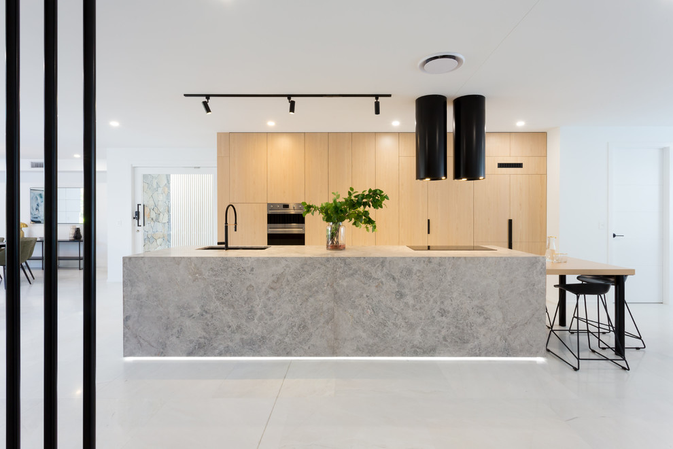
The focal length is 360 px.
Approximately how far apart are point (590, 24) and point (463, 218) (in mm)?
2928

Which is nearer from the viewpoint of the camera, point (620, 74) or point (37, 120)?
point (620, 74)

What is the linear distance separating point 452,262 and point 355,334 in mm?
877

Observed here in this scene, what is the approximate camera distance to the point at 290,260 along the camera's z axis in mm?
2639

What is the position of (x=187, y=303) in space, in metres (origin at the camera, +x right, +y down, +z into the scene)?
(-1.07, 0.57, 2.61)

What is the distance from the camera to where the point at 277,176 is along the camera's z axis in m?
4.91

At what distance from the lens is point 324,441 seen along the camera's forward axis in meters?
1.72

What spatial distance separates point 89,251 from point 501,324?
2595 mm

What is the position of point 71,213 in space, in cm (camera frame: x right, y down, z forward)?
(-555, -22, 759)

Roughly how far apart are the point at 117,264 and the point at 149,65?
14.5 feet

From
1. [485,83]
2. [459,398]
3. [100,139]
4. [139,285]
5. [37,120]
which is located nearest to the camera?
[459,398]

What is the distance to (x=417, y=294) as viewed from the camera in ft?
8.65

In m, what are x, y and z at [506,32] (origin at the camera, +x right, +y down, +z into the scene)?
(1.08, -1.21, 2.30)

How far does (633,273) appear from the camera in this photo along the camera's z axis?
2.69 metres

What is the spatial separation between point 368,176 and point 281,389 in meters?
3.23

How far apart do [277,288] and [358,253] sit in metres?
0.67

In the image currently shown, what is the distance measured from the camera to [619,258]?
4723 mm

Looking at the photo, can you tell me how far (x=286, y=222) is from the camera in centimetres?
496

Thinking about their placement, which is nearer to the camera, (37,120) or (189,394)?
(189,394)

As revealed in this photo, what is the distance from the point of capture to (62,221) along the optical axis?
7605 millimetres

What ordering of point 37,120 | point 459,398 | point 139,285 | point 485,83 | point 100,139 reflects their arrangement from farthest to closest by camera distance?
1. point 100,139
2. point 37,120
3. point 485,83
4. point 139,285
5. point 459,398

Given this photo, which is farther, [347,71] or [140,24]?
[347,71]

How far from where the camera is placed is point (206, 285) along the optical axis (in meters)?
2.61
